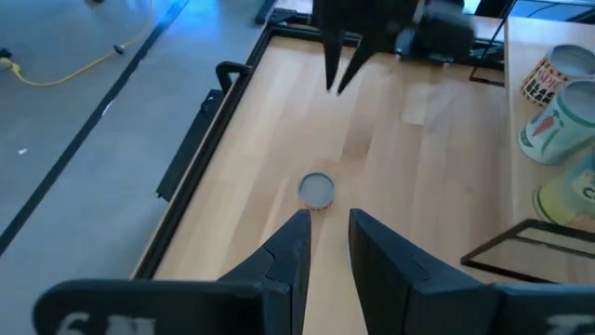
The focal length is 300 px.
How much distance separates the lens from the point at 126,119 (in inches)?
68.40

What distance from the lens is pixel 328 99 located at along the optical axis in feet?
2.134

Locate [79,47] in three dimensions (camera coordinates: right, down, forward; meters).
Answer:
(-1.539, -0.854, 2.070)

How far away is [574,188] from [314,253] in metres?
0.338

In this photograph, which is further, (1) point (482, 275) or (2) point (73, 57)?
(2) point (73, 57)

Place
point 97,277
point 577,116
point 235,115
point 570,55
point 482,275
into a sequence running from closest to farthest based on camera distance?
point 577,116, point 570,55, point 482,275, point 235,115, point 97,277

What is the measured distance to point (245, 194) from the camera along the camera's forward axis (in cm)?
55.1

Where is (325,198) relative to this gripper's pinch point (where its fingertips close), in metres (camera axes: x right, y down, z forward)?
(0.035, 0.031, 0.424)

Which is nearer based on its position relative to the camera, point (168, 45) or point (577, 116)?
point (577, 116)

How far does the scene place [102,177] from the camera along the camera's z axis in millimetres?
1546

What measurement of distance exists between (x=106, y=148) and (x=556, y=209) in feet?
6.195

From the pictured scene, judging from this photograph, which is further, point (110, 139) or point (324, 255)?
point (110, 139)

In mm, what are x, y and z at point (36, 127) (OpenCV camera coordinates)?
(-1538, -249, 1733)

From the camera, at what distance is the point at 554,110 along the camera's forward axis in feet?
1.102

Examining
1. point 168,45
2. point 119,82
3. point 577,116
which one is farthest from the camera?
point 168,45

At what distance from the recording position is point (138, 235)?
1.373m

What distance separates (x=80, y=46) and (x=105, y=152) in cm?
101.2

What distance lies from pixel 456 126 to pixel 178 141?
4.689 feet

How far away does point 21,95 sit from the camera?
6.136 feet

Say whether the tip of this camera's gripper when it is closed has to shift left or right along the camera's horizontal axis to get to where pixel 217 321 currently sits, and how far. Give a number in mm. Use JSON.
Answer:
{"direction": "left", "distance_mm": 20}

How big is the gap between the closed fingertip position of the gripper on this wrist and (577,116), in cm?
35.9

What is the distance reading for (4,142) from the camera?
1.691 meters

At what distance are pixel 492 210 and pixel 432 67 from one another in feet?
1.144

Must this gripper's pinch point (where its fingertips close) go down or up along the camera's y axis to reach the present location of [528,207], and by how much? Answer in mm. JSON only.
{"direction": "down", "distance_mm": 25}

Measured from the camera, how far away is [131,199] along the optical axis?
147.1 centimetres

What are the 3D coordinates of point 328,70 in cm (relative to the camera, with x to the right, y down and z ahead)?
(2.9, -10.3, 30.9)

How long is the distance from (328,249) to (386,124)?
28.2 centimetres
